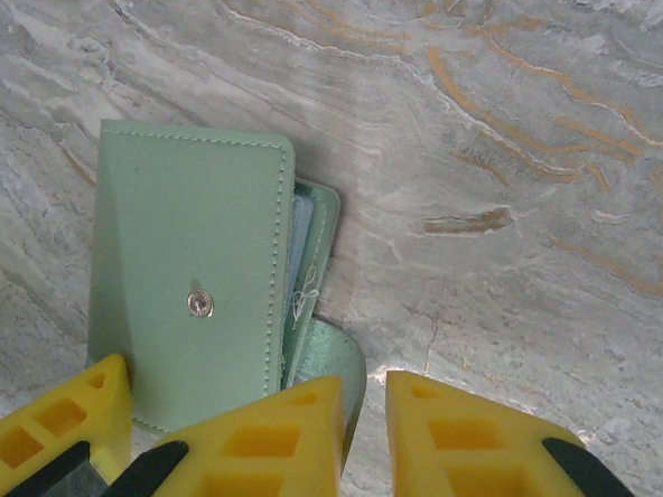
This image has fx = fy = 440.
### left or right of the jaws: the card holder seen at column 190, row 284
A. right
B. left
B. left

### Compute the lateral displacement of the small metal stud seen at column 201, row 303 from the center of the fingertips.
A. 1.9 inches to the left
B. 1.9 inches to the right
A. 1.9 inches to the left

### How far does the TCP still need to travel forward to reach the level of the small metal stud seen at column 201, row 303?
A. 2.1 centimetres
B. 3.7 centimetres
B. 3.7 centimetres

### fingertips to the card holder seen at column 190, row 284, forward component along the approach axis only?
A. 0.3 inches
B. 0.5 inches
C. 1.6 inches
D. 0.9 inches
C. 1.6 inches

